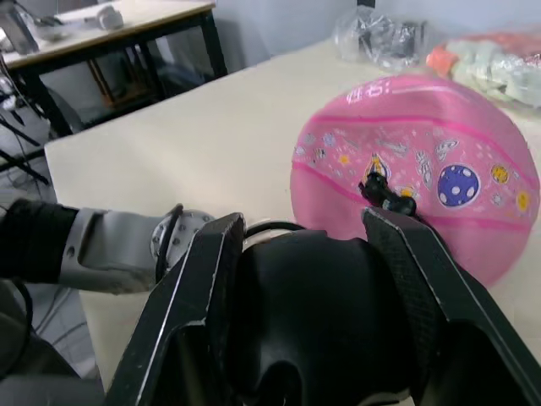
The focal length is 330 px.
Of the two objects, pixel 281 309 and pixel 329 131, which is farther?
pixel 329 131

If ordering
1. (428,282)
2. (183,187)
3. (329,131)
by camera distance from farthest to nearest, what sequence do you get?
1. (183,187)
2. (329,131)
3. (428,282)

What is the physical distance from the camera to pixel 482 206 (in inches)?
7.30

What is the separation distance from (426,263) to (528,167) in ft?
0.633

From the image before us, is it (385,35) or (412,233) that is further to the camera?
(385,35)

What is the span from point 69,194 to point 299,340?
55.6 centimetres

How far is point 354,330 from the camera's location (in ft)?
0.215

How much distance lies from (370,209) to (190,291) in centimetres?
5.4

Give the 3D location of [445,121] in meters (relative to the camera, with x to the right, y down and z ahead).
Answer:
(0.103, -0.047, 0.196)

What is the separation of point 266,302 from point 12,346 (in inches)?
15.53

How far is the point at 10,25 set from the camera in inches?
46.59

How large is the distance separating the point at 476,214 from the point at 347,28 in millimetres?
681

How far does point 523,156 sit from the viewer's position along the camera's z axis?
20.3 cm

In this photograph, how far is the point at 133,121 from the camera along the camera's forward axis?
27.45 inches

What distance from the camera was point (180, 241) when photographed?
0.243m

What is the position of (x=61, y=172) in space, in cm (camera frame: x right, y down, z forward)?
(-37.4, -5.0, 57.8)

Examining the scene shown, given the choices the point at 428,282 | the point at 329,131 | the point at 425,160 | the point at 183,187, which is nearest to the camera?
the point at 428,282

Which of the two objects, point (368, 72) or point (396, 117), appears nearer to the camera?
point (396, 117)

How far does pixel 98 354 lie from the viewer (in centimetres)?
28.8

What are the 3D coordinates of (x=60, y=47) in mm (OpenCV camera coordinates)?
(-787, -566, 1206)

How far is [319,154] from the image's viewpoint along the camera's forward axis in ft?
0.878

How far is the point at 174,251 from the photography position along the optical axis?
0.786 ft
